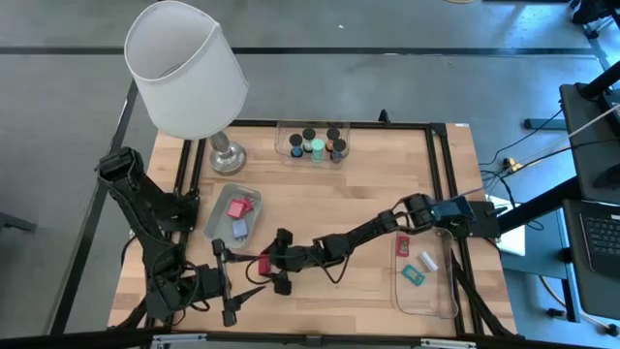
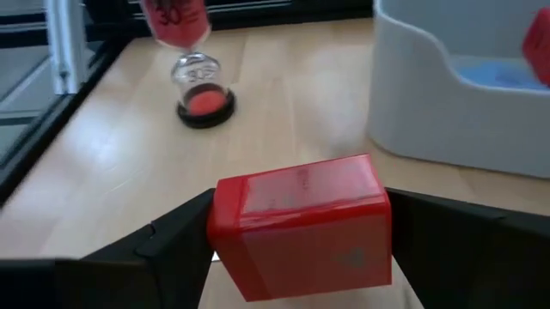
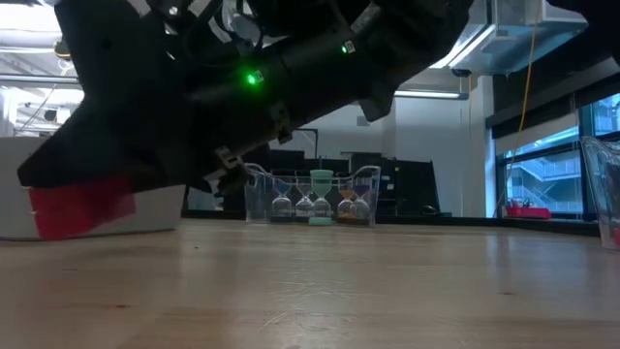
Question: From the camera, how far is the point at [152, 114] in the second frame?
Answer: 0.225 m.

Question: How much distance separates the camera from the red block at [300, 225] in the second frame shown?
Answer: 0.079 m.

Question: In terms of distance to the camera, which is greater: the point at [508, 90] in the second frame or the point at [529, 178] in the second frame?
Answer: The point at [529, 178] in the second frame.

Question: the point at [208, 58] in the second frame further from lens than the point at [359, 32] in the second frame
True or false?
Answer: False.

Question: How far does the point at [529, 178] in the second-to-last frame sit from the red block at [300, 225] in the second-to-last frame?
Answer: 0.153 m.

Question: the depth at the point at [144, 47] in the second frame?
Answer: 0.308 m.

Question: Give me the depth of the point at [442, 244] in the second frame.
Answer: 0.070 m.

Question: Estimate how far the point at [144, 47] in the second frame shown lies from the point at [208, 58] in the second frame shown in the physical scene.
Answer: 0.154 m.

